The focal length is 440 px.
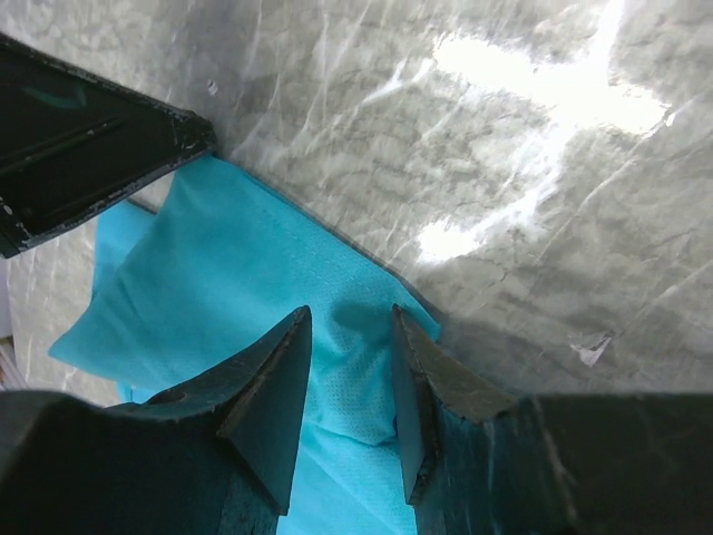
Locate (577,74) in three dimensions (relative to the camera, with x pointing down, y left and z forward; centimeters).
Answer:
(-4.6, -5.1, 10.5)

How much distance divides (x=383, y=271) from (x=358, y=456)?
7.0 centimetres

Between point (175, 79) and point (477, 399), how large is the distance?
8.01 inches

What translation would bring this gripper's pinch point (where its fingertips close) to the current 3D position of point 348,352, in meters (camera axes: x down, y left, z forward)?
(0.013, 0.001, 0.008)

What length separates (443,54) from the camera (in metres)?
0.124

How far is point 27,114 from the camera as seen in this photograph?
0.136m

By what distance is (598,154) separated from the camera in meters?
0.106

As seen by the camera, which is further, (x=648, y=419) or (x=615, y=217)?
(x=615, y=217)

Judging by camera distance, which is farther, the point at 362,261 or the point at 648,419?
the point at 362,261

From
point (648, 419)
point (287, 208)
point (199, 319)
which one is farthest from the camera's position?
point (199, 319)

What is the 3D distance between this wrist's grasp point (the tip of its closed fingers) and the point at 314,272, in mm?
28

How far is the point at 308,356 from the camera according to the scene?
0.480 ft

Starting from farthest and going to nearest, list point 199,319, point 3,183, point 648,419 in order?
point 199,319 → point 3,183 → point 648,419

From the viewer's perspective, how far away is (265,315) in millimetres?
184

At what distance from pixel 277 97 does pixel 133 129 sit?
54 mm

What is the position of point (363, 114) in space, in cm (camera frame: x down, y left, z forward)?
(-5.0, 0.1, 14.5)

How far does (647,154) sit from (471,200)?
45 mm

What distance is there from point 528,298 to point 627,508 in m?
0.099

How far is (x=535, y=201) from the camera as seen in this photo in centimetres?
11.7

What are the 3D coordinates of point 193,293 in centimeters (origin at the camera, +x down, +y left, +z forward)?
(1.3, 8.1, 20.5)

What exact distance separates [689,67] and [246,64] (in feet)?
0.483

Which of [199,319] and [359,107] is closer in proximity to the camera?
[359,107]

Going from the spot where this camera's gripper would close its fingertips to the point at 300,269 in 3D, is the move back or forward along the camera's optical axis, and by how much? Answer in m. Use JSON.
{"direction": "forward", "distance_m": 0.022}

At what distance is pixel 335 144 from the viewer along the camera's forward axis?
0.155 meters

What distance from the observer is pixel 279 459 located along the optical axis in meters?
0.102

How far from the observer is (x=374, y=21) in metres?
0.135

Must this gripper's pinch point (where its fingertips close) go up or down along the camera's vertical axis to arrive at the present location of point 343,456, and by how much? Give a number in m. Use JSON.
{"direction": "down", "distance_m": 0.054}
